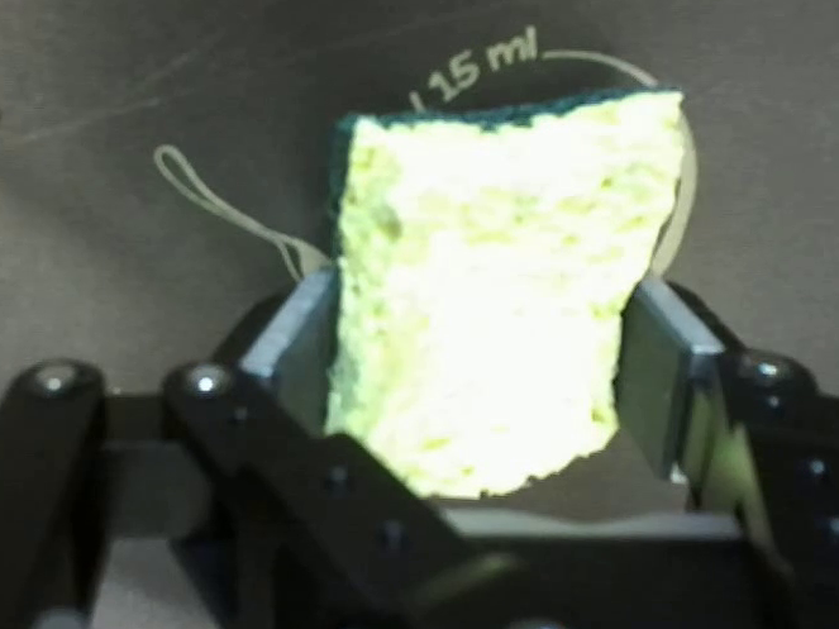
Would the sponge at (505,281) go between two walls 60mm apart? (Y/N)

Y

For this image, determine the depth of the printed marking at (484,65). Answer in mm. A rough figure will do.

147

Depth to the sponge at (505,281), please. Answer in mm. A rough figure will do.

141

